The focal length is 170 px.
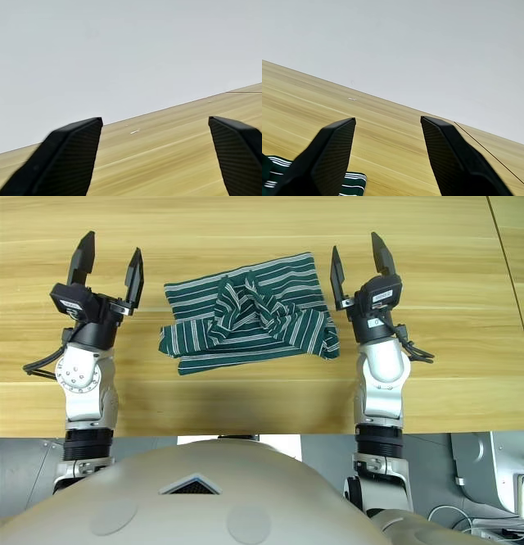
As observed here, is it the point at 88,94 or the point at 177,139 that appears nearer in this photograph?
the point at 177,139

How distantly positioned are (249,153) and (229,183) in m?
0.028

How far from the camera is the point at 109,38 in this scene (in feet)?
1.799

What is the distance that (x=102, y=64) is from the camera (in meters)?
0.557

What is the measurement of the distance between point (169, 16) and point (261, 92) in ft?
1.361

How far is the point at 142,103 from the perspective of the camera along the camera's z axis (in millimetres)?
609

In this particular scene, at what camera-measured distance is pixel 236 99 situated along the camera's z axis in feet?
1.898

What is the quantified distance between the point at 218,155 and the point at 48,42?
54.9 centimetres

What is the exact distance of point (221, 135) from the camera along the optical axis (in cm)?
8.0

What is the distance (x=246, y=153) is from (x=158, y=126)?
446mm

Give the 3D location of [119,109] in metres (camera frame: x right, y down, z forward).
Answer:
(-0.041, 0.040, 0.596)

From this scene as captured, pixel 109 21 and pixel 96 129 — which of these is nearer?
pixel 96 129

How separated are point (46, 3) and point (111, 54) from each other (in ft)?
0.689

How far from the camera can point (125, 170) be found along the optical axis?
12.35 inches

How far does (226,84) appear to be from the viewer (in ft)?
2.187

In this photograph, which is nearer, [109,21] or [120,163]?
[120,163]

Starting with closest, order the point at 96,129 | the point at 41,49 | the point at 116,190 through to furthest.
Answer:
the point at 96,129 < the point at 116,190 < the point at 41,49

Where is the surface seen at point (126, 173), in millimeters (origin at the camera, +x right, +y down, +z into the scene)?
(-8, 139, 303)

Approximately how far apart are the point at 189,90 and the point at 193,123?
0.710 feet

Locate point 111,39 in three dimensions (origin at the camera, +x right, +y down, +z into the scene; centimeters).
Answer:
(-5.8, -17.9, 55.0)

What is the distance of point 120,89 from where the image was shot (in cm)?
58.2

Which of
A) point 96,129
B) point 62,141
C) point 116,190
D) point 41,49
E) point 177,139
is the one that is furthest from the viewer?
point 41,49

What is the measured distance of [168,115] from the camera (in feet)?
1.890
